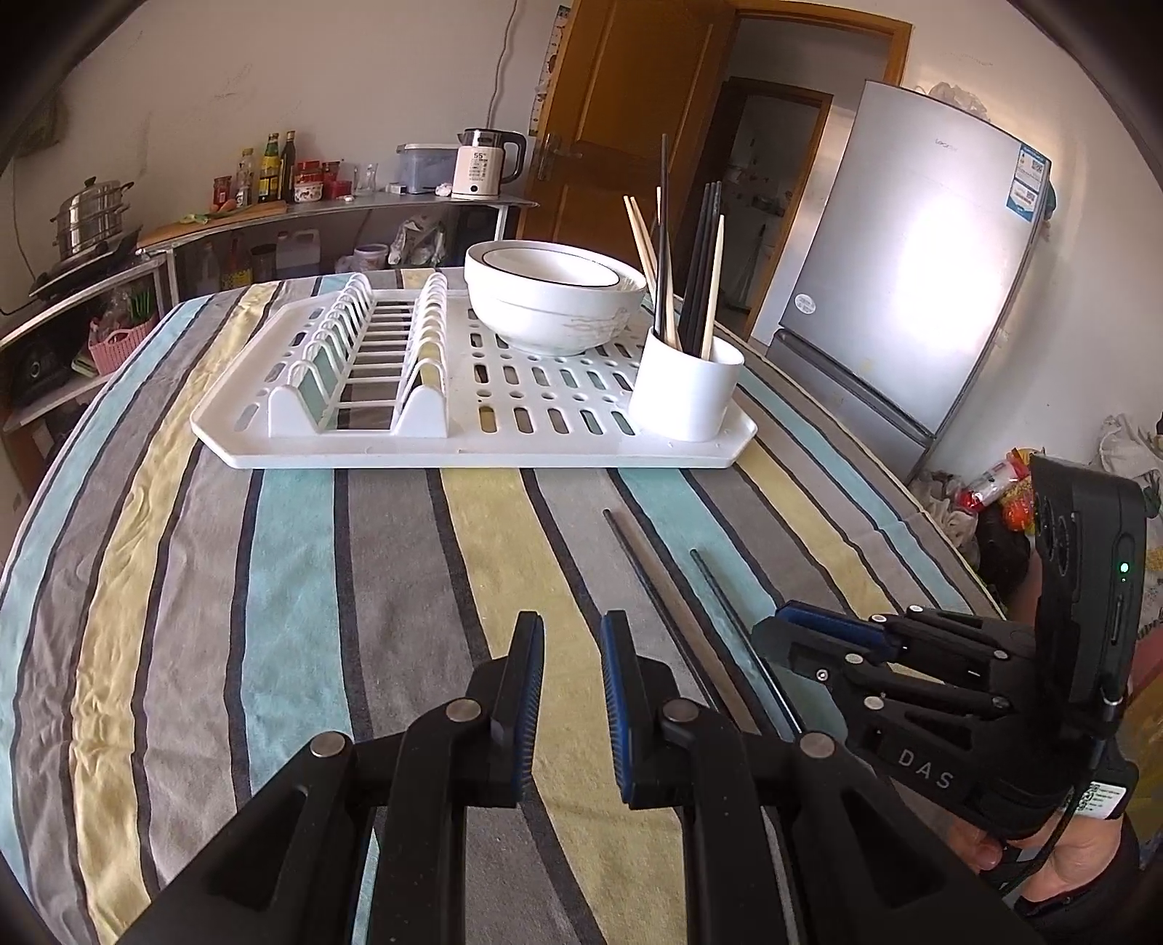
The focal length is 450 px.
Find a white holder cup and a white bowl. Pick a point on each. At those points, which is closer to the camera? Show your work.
White holder cup: at (680, 398), depth ≈ 27.6 cm
White bowl: at (543, 316), depth ≈ 30.4 cm
Compare the depths: 27.6 < 30.4
Answer: white holder cup
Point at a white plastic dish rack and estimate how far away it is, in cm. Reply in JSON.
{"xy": [312, 395], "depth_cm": 23.0}
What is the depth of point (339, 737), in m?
0.066
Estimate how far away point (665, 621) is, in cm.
19.6
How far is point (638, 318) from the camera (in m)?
0.463
